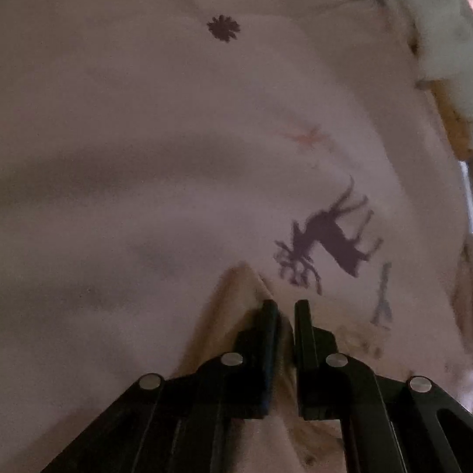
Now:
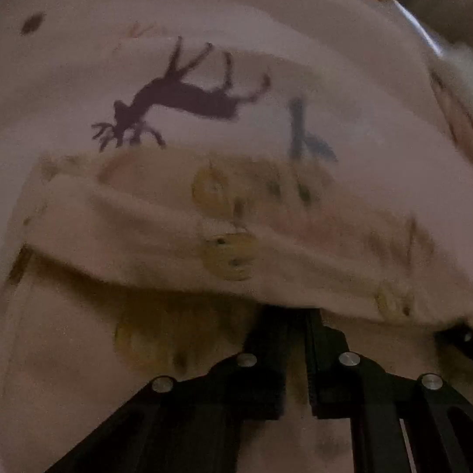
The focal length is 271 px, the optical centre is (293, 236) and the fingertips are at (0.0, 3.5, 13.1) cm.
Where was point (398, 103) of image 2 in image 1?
[435, 269]
